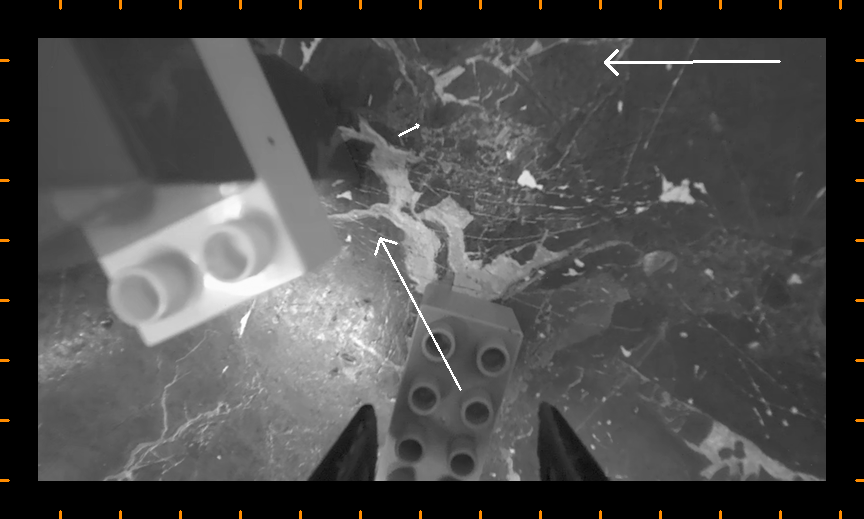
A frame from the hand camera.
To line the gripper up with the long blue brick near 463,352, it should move 0.2 centimeters right and 1.5 centimeters up.
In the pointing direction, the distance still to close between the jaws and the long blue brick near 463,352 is 0.9 centimeters.
